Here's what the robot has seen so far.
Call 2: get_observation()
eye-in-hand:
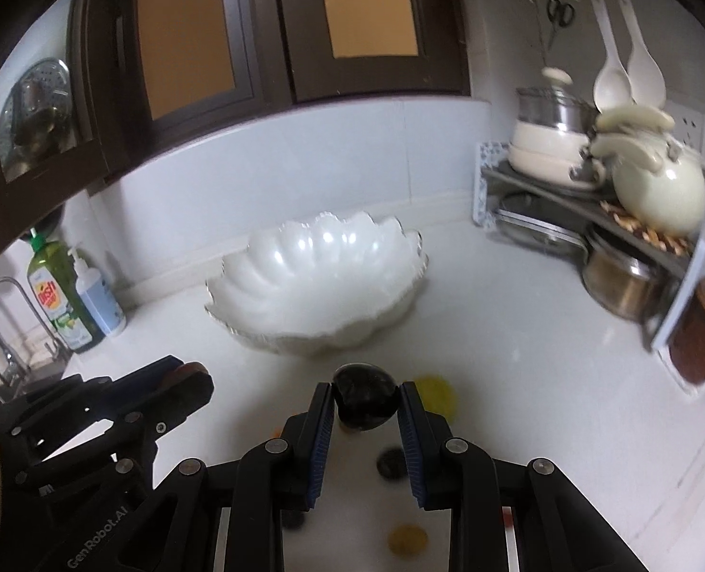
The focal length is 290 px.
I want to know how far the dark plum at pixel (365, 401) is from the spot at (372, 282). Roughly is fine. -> about 12 in
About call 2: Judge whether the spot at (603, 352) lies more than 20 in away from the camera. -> nope
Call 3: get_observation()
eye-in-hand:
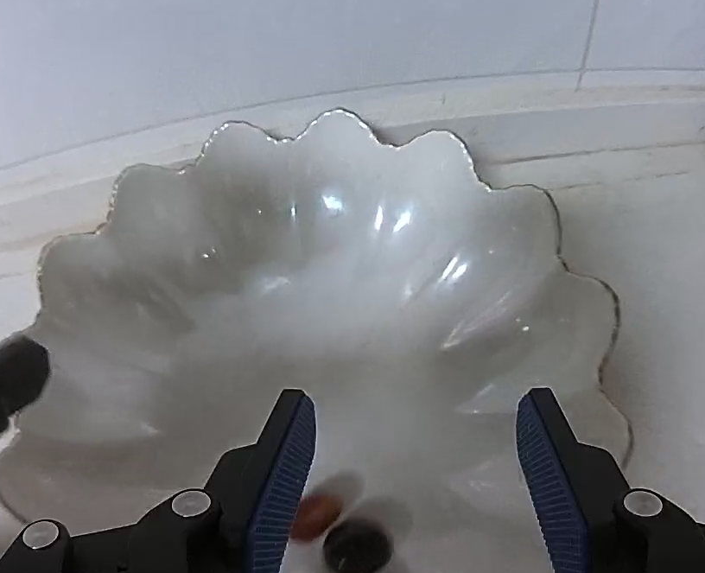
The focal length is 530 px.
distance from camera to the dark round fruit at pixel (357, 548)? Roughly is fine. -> about 8 in
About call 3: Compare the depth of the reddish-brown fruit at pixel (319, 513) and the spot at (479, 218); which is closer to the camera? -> the reddish-brown fruit at pixel (319, 513)
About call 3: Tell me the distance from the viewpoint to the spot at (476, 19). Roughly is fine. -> about 11 in
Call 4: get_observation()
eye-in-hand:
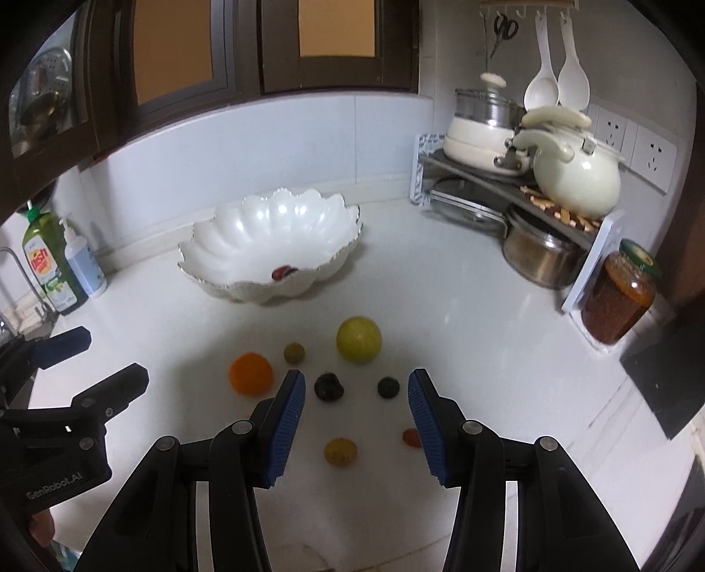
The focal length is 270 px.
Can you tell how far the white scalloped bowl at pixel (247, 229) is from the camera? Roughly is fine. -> about 18 in
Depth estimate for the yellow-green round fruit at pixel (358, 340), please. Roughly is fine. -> about 10 in
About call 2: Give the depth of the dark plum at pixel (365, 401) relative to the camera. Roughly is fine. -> about 4 in
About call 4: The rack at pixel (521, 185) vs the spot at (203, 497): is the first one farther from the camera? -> yep
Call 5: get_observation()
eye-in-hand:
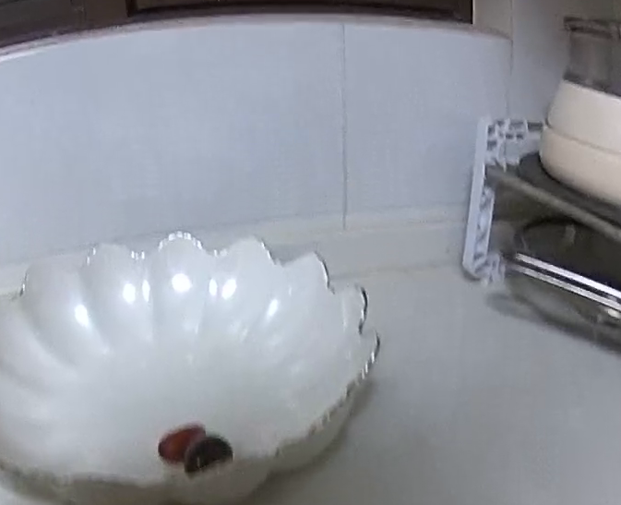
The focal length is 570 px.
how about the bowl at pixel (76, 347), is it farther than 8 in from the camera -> yep
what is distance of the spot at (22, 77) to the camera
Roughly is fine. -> about 16 in
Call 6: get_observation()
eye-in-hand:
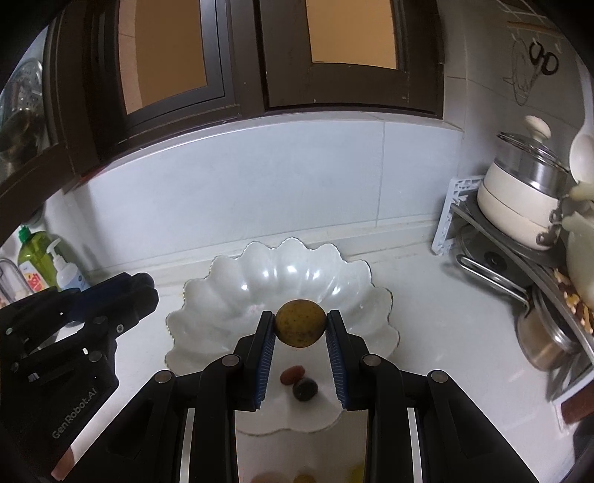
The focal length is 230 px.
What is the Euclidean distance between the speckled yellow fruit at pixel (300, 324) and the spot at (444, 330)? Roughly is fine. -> about 12 in
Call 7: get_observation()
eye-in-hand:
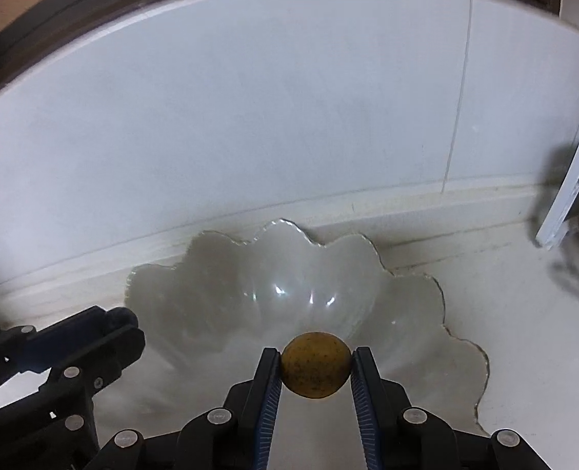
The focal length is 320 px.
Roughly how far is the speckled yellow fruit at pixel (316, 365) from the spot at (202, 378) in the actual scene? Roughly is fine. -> about 6 in
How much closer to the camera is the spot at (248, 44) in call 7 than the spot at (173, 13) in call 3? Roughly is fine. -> 3 in
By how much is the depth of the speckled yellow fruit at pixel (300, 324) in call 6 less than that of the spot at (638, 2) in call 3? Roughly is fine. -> 6 in
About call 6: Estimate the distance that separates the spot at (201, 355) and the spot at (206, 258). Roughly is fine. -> about 7 in
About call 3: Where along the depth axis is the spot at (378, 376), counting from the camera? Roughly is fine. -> about 11 in
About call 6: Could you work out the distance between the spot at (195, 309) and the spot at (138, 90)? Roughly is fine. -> about 18 in
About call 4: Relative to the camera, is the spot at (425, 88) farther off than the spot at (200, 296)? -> yep
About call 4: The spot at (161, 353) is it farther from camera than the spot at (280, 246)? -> nope
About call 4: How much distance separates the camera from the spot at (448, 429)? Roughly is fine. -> about 3 in
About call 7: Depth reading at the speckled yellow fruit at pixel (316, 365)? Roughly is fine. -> about 4 in
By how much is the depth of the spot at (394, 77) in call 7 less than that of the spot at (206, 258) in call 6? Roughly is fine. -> 7 in
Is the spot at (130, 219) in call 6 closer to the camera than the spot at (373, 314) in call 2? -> nope
